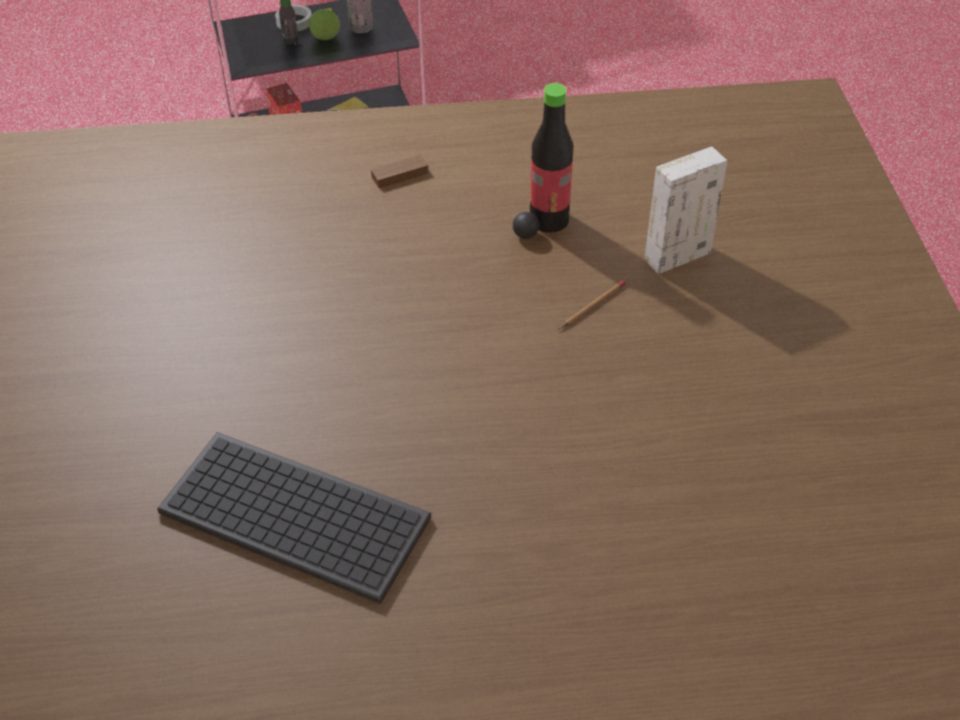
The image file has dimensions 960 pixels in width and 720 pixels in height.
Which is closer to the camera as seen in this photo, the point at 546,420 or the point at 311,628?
the point at 311,628

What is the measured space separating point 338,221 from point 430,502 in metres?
0.540

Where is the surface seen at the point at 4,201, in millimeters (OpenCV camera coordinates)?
(-730, -243, 1829)

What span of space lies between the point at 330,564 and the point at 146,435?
0.326 meters

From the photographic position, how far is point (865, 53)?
11.964 feet

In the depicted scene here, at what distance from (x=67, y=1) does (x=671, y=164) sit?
292.5cm

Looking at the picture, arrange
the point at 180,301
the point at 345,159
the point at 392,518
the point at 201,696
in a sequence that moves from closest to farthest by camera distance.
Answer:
1. the point at 201,696
2. the point at 392,518
3. the point at 180,301
4. the point at 345,159

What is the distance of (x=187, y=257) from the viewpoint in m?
1.740

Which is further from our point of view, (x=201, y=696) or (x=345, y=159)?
(x=345, y=159)

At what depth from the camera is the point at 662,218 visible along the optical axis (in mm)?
1641

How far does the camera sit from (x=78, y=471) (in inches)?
58.09

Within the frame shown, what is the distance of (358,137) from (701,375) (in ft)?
2.348

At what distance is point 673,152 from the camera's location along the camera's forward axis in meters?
1.900

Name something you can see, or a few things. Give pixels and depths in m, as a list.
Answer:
- keyboard [297,516]: 1.410 m
- ball [525,225]: 1.733 m

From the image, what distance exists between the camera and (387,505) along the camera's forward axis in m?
1.417

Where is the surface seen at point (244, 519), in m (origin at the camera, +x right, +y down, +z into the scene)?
(-0.278, 0.188, 1.407)

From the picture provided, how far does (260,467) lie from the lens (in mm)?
1457

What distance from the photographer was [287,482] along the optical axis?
4.727ft
